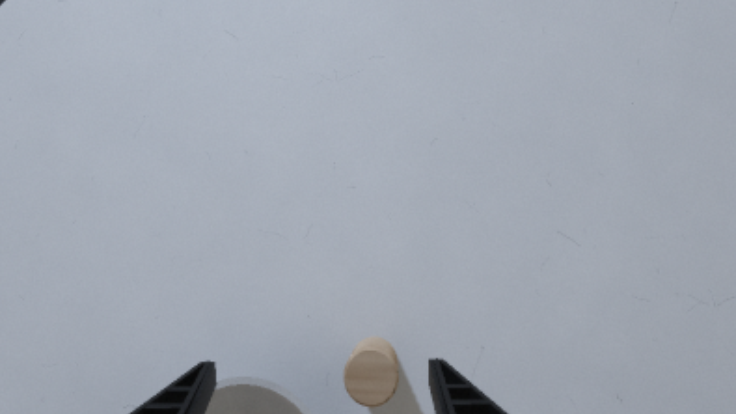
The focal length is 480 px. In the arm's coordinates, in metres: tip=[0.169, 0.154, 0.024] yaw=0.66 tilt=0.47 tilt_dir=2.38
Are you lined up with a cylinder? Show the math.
Cylinder: at (371, 372)
Where the gripper would land: (340, 348)
Gap right in the image ~ 0.016 m
Gap up in the image ~ -0.004 m
Image right, in the arm's axes = (cos(yaw), sin(yaw)) = (cos(0.66), sin(0.66)) = (0.790, 0.613)
Image up, in the arm's axes = (-sin(yaw), cos(yaw)) = (-0.613, 0.790)
Move = gap right * image right + gap up * image up = 0.016 * (0.790, 0.613) + (-0.004) * (-0.613, 0.790) = (0.015, 0.007) m
Target = tip + move = (0.169, 0.154) + (0.015, 0.007) = (0.184, 0.161) m
Distance to move = sqrt(0.015**2 + 0.007**2) = 0.017 m
Lined up (within 0.02 m)? 0.017 < 0.02, so yes
